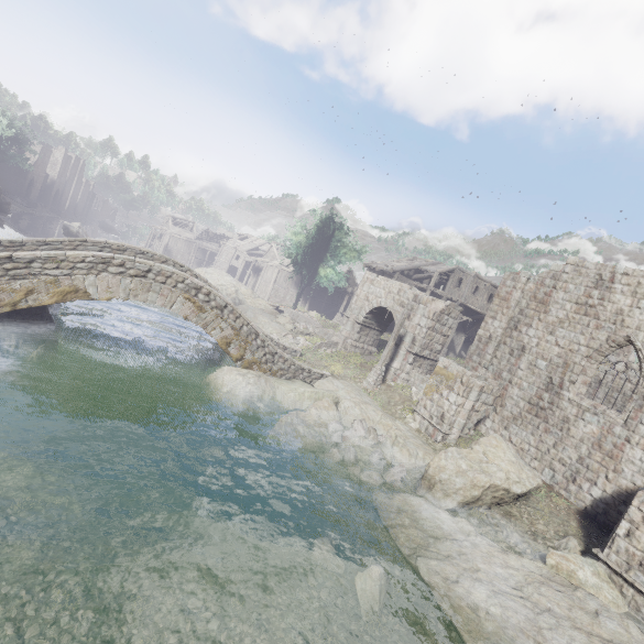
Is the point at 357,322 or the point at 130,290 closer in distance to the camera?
the point at 130,290

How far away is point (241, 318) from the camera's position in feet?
55.6

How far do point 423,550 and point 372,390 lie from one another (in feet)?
37.1

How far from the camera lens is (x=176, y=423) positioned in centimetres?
1332

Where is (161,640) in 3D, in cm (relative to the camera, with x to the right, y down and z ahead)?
(-286, 570, 639)

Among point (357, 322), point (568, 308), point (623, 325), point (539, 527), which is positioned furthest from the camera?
point (357, 322)

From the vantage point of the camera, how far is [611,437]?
1326 cm

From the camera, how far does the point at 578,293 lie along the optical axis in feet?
51.2

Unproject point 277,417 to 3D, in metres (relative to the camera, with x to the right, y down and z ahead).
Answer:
(-1.81, 4.02, 14.81)

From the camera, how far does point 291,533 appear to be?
9739mm

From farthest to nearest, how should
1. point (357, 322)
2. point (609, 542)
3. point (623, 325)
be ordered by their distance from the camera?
point (357, 322), point (623, 325), point (609, 542)

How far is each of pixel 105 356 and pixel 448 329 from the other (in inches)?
763

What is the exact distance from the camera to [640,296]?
45.0 feet

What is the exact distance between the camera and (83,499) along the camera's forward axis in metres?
8.70

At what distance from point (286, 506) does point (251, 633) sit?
3829 mm

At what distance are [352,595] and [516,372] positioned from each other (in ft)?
42.5

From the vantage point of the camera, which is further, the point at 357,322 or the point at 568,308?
the point at 357,322

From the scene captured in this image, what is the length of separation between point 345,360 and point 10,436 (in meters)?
17.7

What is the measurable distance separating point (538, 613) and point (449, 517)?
3.35 meters

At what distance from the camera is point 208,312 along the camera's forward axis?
16.0 metres

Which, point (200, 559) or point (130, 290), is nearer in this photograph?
point (200, 559)

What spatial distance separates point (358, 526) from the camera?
10.6m

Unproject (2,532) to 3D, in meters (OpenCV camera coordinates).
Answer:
(-6.39, 4.23, 7.29)
